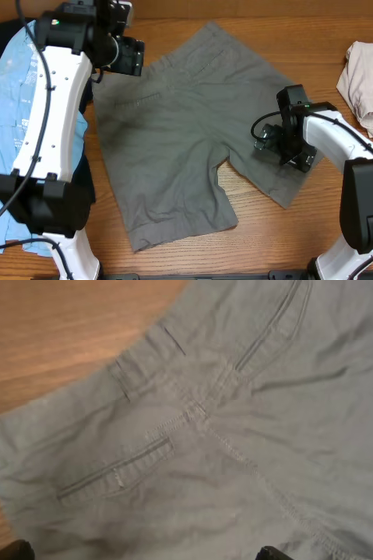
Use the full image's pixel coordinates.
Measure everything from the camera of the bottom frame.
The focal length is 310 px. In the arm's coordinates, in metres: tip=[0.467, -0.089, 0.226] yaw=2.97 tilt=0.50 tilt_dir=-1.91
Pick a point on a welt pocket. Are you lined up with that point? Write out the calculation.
Welt pocket: pixel (117, 471)
Spot straight below the gripper: (125, 487)
Offset right in the picture ≈ -0.009 m
Offset up in the picture ≈ 0.018 m
Picture right, in the arm's axes = (cos(yaw), sin(yaw)) = (cos(2.97), sin(2.97)) = (-0.985, 0.171)
Picture up, in the arm's axes = (-sin(yaw), cos(yaw)) = (-0.171, -0.985)
Move = offset right × picture right + offset up × picture up = -0.009 × (-0.985, 0.171) + 0.018 × (-0.171, -0.985) = (0.006, -0.019) m
Goal = tip + move = (0.467, -0.089) + (0.006, -0.019) = (0.473, -0.108) m
Distance to move = √(0.006² + (-0.019)²) = 0.01992 m
Lined up (within 0.02 m)? 0.01992 < 0.02, so yes
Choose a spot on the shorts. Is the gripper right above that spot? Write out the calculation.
Shorts: pixel (221, 467)
Spot straight below the gripper: (125, 487)
Offset right in the picture ≈ 0.106 m
Offset up in the picture ≈ 0.022 m
Picture right, in the arm's axes = (cos(yaw), sin(yaw)) = (cos(2.97), sin(2.97)) = (-0.985, 0.171)
Picture up, in the arm's axes = (-sin(yaw), cos(yaw)) = (-0.171, -0.985)
Move = offset right × picture right + offset up × picture up = 0.106 × (-0.985, 0.171) + 0.022 × (-0.171, -0.985) = (-0.108, -0.004) m
Goal = tip + move = (0.467, -0.089) + (-0.108, -0.004) = (0.359, -0.093) m
Distance to move = √((-0.108)² + (-0.004)²) = 0.108 m
Lined up (within 0.02 m)? 0.108 ≥ 0.02, so no
